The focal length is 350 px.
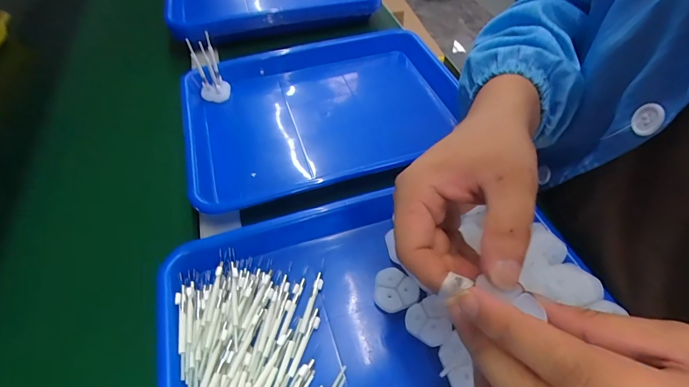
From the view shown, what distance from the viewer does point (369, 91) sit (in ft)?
1.577

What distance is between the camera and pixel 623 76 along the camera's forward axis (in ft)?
0.776

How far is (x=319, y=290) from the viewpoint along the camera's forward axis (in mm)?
293

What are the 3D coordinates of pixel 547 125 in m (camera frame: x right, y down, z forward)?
(0.162, -0.054, 0.278)

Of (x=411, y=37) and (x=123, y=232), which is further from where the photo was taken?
(x=123, y=232)

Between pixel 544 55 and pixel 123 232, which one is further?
pixel 123 232

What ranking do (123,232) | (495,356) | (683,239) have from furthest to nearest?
(123,232) → (683,239) → (495,356)

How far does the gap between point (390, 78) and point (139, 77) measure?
691 mm

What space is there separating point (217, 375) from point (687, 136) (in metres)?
0.335

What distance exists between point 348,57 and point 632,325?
0.445 meters

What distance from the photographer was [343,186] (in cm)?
35.9

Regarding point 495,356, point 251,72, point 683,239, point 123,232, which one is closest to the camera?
point 495,356

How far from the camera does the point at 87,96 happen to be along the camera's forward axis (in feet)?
2.584

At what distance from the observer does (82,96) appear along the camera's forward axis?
77.8cm

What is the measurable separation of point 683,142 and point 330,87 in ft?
1.212

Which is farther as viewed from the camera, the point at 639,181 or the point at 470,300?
the point at 639,181

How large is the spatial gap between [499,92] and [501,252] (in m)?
0.137

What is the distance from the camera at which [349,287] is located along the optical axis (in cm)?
29.8

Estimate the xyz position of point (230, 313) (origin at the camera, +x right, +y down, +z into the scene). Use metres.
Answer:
(-0.089, 0.094, 0.268)

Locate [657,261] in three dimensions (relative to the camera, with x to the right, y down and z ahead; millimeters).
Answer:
(212, 46, 235)

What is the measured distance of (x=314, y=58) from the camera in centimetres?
48.8

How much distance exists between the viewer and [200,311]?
10.41 inches

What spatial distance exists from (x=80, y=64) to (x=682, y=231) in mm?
1058
